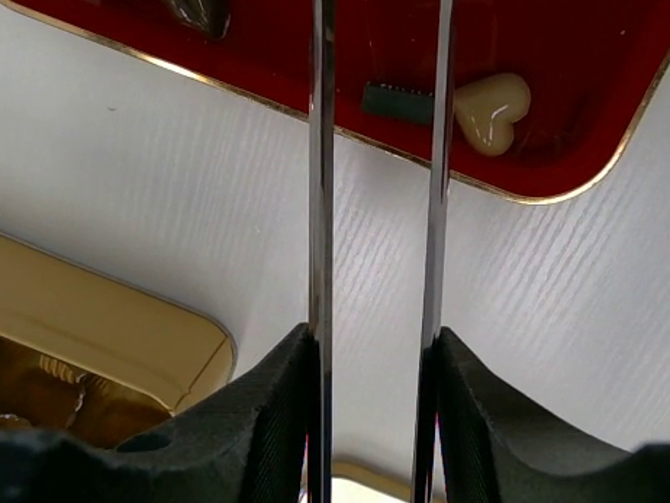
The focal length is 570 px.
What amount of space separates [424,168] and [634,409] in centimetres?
14.2

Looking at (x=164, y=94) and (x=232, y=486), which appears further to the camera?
(x=164, y=94)

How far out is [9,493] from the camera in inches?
1.30

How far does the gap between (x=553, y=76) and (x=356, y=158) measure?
0.255 feet

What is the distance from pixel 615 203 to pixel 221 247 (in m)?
0.160

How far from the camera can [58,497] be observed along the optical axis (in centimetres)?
3.5

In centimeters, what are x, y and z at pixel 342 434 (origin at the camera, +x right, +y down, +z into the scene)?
(0.4, 8.7, 27.0)

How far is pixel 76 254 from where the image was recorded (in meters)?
0.259

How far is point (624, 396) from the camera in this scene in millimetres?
236

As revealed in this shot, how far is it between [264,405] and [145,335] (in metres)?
0.157

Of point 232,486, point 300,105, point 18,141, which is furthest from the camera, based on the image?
point 18,141

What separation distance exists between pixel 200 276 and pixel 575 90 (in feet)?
0.551

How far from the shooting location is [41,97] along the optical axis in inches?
9.25

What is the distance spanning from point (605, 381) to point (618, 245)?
0.063m

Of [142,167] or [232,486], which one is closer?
[232,486]

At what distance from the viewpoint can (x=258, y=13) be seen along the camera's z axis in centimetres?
20.7

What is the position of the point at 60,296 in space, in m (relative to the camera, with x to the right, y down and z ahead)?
(-0.110, 0.018, 0.237)

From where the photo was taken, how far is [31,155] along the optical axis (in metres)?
0.245

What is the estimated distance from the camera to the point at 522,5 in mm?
190

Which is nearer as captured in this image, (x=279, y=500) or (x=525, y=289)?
(x=279, y=500)

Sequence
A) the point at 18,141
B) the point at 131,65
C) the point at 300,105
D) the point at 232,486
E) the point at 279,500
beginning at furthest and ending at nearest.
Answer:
the point at 18,141, the point at 131,65, the point at 300,105, the point at 279,500, the point at 232,486

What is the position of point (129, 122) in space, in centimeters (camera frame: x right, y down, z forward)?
(-8.1, -5.1, 23.2)

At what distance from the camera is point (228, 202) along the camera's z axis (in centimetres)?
23.7
